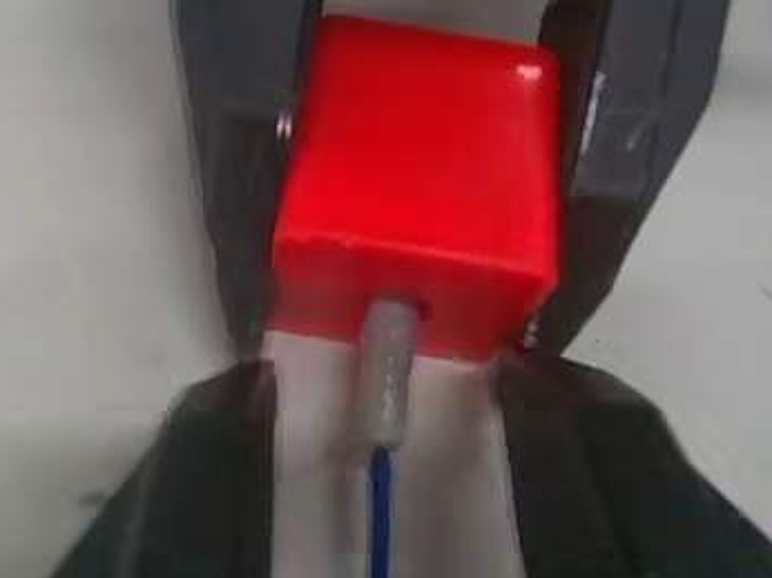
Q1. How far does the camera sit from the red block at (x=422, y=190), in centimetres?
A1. 9.1 centimetres.

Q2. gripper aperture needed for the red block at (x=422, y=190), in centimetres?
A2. About 2.8 centimetres across.

